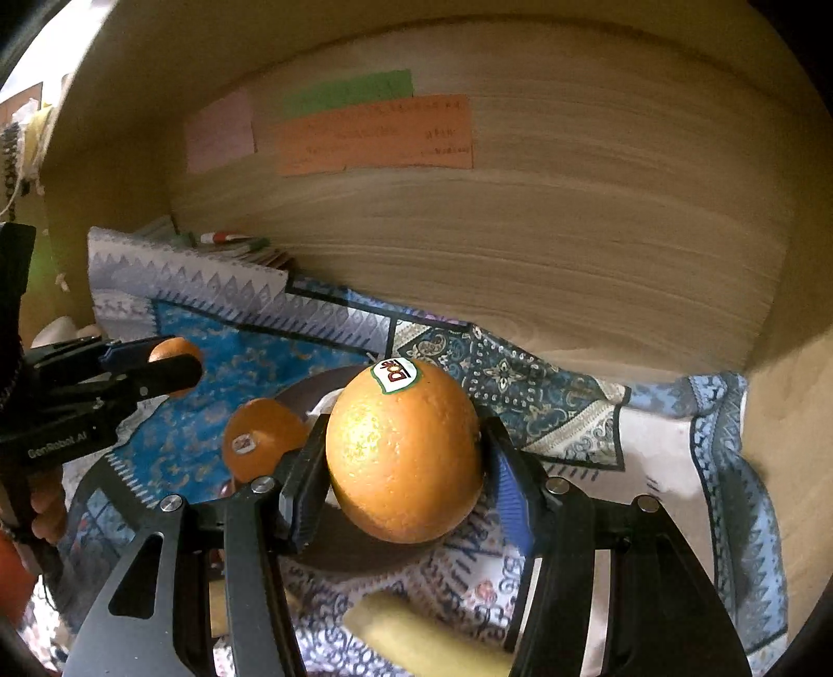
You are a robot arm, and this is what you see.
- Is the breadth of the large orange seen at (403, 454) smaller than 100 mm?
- Yes.
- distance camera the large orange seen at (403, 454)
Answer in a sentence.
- Along the camera's viewing axis, the large orange seen at (403, 454) is 83 mm out.
